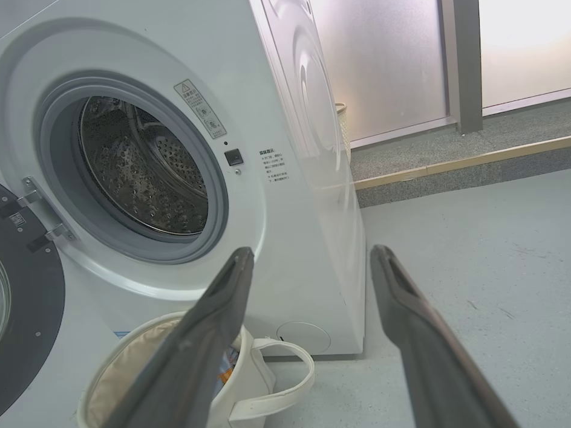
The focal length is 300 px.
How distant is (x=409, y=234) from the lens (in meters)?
0.938

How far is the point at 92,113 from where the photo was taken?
2.022ft

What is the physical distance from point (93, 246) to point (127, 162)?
273 mm

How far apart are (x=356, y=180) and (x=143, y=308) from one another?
0.818 m

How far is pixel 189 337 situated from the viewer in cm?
7.4

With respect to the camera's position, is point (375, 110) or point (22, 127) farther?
point (375, 110)

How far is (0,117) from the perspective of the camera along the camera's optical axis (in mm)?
509

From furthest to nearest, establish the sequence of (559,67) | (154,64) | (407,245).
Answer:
1. (559,67)
2. (407,245)
3. (154,64)

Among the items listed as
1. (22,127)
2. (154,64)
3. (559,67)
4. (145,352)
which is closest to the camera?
(154,64)

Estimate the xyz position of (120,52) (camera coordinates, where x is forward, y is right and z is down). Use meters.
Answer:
(0.412, -0.221, -0.217)

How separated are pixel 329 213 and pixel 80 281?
0.578m

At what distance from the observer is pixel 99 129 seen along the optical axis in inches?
26.43

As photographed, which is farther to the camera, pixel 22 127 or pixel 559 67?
pixel 559 67

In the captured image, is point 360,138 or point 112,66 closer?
point 112,66

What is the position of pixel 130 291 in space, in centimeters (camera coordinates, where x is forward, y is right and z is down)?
(66.2, -32.9, 16.4)

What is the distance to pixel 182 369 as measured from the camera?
66 millimetres

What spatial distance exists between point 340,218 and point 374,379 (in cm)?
32.9

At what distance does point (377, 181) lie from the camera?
1.111 m

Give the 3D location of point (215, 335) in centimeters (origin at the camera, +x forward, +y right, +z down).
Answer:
(7.8, -1.8, 3.1)

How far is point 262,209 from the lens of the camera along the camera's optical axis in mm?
473

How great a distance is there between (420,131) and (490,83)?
0.336 metres

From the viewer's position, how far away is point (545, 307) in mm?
575

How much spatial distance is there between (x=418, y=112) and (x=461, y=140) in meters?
0.260
